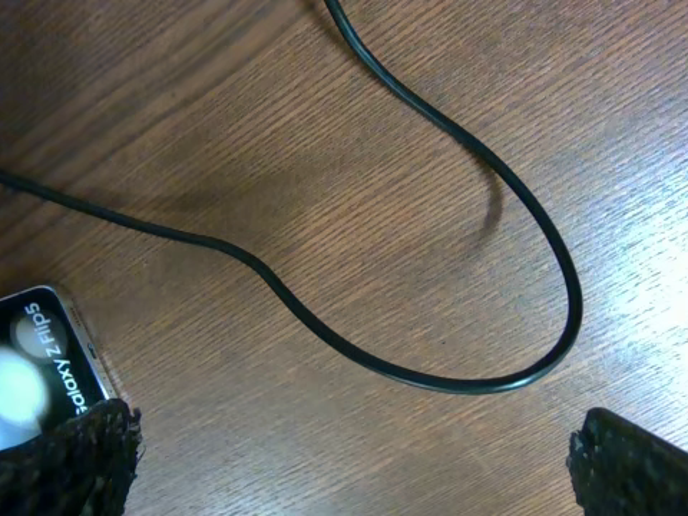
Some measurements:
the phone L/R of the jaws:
left
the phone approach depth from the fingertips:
10 centimeters
